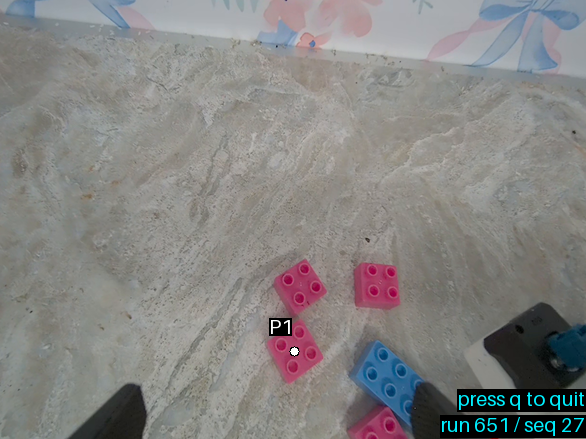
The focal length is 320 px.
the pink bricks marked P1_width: 32 millimetres
